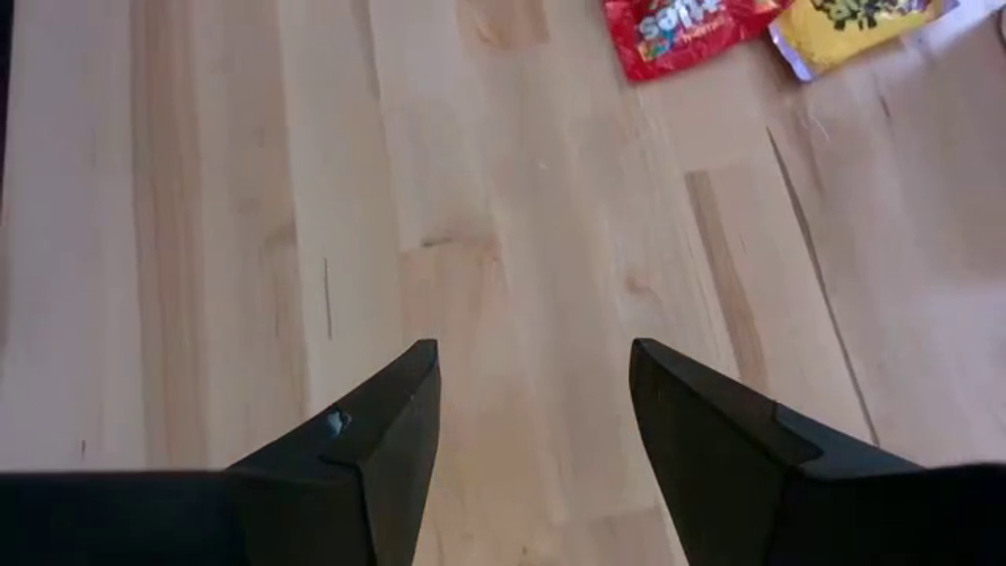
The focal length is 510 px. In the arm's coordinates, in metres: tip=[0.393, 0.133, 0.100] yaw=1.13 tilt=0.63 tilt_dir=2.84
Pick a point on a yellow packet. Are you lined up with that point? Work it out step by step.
Yellow packet: at (826, 30)
Spot straight below the gripper: (551, 391)
Error right in the image ~ 0.129 m
Error up in the image ~ 0.159 m
Image right, in the arm's axes = (cos(yaw), sin(yaw)) = (cos(1.13), sin(1.13)) = (0.427, 0.904)
Image up, in the arm's axes = (-sin(yaw), cos(yaw)) = (-0.904, 0.427)
Move = error right * image right + error up * image up = 0.129 * (0.427, 0.904) + 0.159 * (-0.904, 0.427) = (-0.089, 0.185) m
Goal = tip + move = (0.393, 0.133) + (-0.089, 0.185) = (0.304, 0.318) m
Distance to move = sqrt((-0.089)**2 + 0.185**2) = 0.205 m
Lined up (within 0.02 m)? 0.205 >= 0.02, so no
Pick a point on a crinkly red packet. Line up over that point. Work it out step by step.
Crinkly red packet: at (671, 33)
Spot straight below the gripper: (551, 391)
Error right in the image ~ 0.061 m
Error up in the image ~ 0.162 m
Image right, in the arm's axes = (cos(yaw), sin(yaw)) = (cos(1.13), sin(1.13)) = (0.427, 0.904)
Image up, in the arm's axes = (-sin(yaw), cos(yaw)) = (-0.904, 0.427)
Move = error right * image right + error up * image up = 0.061 * (0.427, 0.904) + 0.162 * (-0.904, 0.427) = (-0.120, 0.124) m
Goal = tip + move = (0.393, 0.133) + (-0.120, 0.124) = (0.273, 0.257) m
Distance to move = sqrt((-0.120)**2 + 0.124**2) = 0.173 m
Already lined up (within 0.02 m)? 0.173 >= 0.02, so no
